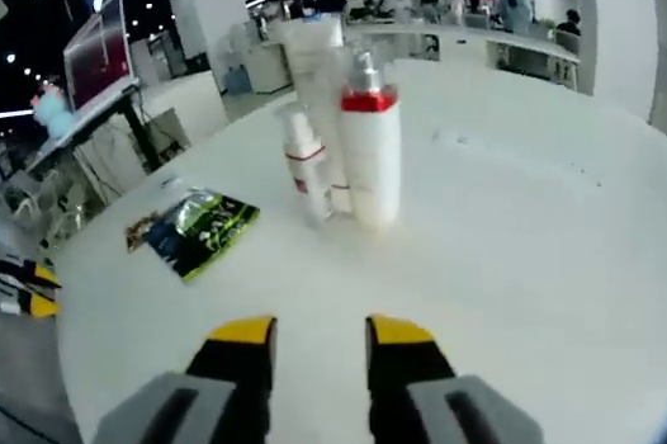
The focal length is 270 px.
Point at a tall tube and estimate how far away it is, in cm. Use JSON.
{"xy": [311, 61], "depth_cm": 18.8}
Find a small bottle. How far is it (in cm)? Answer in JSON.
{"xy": [308, 169], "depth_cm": 22.1}
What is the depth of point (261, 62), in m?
3.334
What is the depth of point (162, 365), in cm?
16.4
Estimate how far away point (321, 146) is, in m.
0.220
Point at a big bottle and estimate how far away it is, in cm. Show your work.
Position in the image: (370, 156)
Edge pixels: (341, 140), (399, 138)
Apparent size = √((399 - 341)² + (140 - 138)²) = 58 px
Physical size ≈ 4.5 cm
Depth = focal length × physical size / apparent size = 270 × 4.5 / 58 = 20.9 cm
